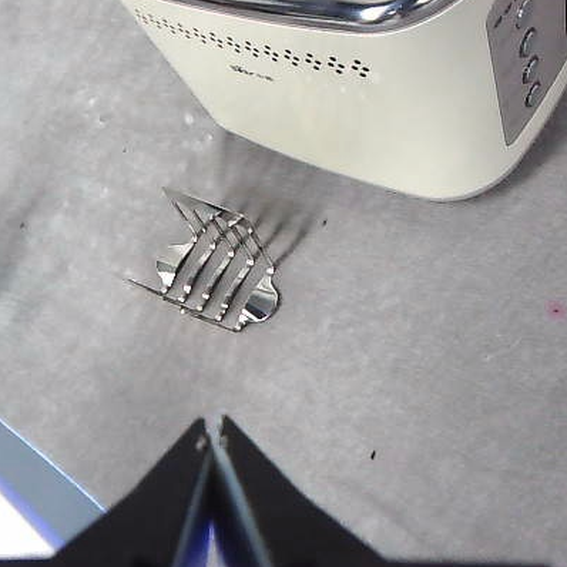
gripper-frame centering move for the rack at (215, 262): 1 millimeter to the right; 70 millimeters down
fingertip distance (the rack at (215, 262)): 367 millimeters
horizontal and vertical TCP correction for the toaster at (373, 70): 75 millimeters to the right; 67 millimeters up
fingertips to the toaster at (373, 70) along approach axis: 219 millimeters
